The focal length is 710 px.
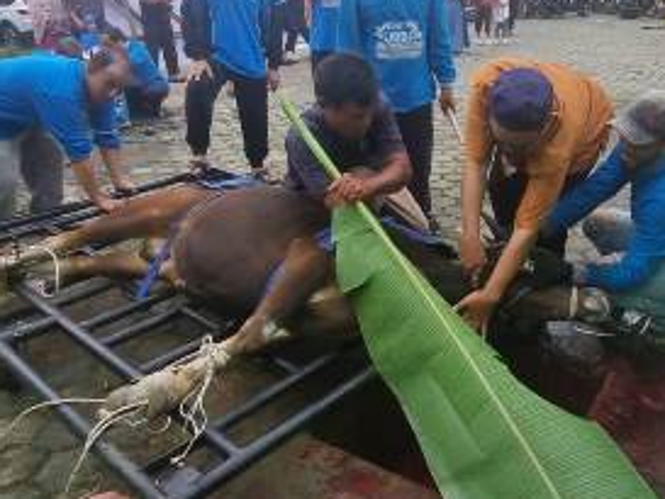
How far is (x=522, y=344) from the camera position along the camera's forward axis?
11.5 feet

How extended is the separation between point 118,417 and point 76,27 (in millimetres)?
8523

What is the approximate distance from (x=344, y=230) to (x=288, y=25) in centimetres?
1013

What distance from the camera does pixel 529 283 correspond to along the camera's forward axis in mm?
3258

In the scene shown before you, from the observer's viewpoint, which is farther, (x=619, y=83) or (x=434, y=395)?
(x=619, y=83)

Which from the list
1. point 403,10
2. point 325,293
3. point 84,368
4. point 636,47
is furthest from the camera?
point 636,47

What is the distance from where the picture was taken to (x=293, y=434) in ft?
7.47

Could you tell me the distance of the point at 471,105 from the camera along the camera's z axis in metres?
3.49

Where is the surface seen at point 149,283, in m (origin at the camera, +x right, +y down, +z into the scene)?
(-0.80, 0.15, 3.46)

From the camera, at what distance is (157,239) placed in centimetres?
380

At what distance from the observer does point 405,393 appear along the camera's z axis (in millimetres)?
2331

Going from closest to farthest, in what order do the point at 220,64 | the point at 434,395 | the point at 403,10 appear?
the point at 434,395 → the point at 403,10 → the point at 220,64

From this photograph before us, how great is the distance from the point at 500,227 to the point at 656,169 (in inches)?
47.8

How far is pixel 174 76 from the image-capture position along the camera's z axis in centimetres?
1068

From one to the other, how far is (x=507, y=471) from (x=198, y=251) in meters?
1.83

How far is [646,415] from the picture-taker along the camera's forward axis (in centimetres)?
291

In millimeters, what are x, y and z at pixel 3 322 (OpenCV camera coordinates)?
(-1307, 295, 3213)

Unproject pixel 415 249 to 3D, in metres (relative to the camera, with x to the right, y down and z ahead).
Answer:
(0.39, 0.00, 3.22)

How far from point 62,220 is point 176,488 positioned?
263 centimetres

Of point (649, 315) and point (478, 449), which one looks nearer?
point (478, 449)

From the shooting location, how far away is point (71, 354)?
11.8 feet

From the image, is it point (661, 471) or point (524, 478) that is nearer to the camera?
point (524, 478)

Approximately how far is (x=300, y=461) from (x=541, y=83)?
5.90ft
